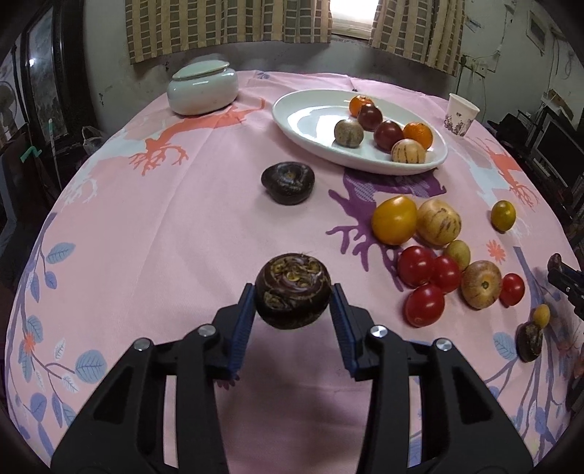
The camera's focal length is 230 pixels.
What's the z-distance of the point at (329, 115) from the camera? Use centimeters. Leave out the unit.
32.0
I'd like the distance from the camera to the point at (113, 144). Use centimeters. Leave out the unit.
26.6
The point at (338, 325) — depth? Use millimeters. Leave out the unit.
95
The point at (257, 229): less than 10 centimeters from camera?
Nope
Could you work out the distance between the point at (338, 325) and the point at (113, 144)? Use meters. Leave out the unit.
0.410
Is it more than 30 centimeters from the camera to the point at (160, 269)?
Nope
